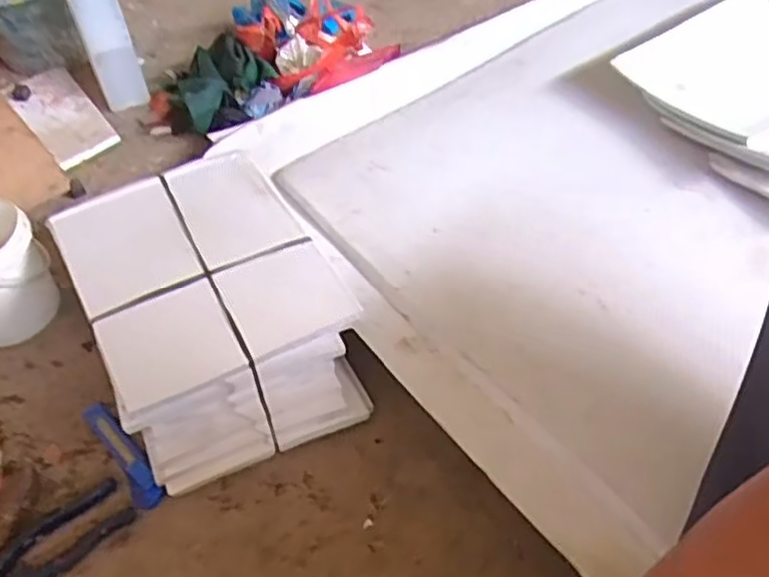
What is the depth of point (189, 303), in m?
0.636
